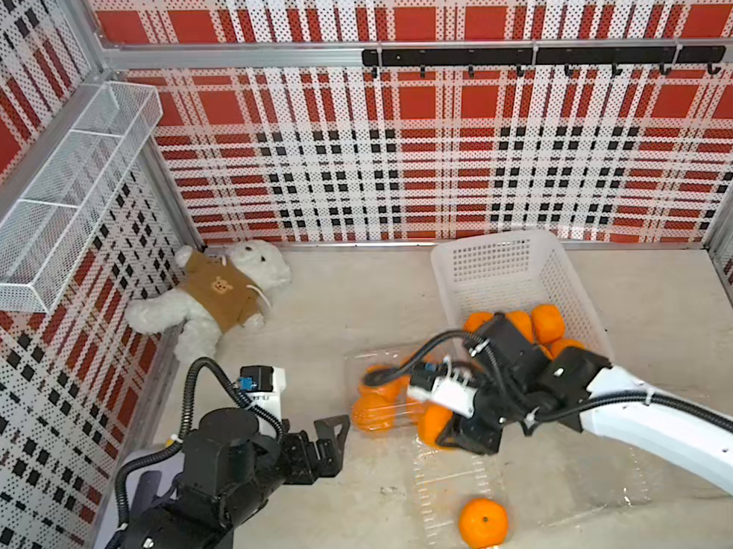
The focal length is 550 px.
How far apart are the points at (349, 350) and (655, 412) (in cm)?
67.6
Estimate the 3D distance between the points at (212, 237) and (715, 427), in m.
1.120
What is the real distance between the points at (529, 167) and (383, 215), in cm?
34.1
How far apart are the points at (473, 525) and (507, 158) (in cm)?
70.4
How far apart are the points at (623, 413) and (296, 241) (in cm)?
94.0
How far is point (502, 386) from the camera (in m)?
0.611
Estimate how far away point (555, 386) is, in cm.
57.4
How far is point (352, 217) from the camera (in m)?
1.244
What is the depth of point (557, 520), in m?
0.804
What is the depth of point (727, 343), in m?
1.064
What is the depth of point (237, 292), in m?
1.071
